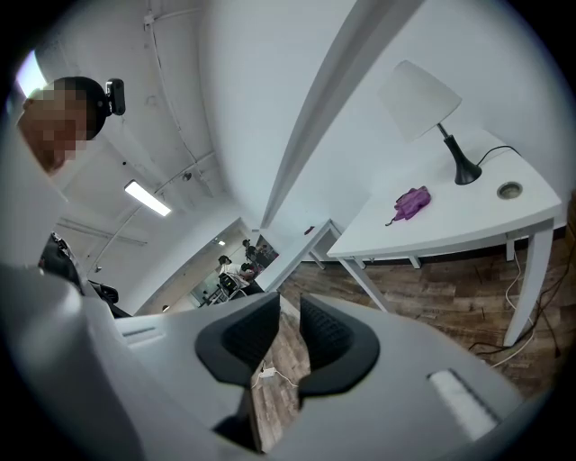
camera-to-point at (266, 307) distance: 0.1 m
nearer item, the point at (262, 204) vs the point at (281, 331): the point at (281, 331)
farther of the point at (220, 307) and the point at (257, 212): the point at (257, 212)
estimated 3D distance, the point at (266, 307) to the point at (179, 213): 4.3 m
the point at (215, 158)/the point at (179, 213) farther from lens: the point at (179, 213)
